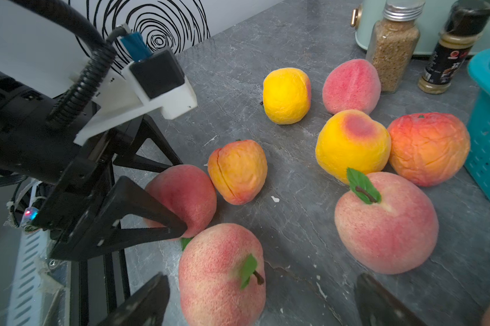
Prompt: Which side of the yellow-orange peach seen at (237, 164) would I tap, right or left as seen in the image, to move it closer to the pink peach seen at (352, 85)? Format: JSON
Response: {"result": "left"}

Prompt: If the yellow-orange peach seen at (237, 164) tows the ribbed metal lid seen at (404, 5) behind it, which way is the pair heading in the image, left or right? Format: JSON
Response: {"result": "left"}

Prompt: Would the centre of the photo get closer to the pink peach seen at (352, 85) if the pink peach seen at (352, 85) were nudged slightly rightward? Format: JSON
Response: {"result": "no"}

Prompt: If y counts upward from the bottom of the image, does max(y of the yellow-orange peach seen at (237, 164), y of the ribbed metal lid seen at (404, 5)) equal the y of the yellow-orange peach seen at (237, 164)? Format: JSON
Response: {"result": "no"}

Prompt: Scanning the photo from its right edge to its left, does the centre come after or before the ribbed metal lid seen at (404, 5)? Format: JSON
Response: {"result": "after"}

